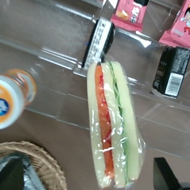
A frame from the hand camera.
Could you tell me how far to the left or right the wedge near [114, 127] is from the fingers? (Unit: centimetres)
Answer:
My estimate is 2.1cm right.
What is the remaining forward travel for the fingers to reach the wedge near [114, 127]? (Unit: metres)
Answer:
It's 0.093m.
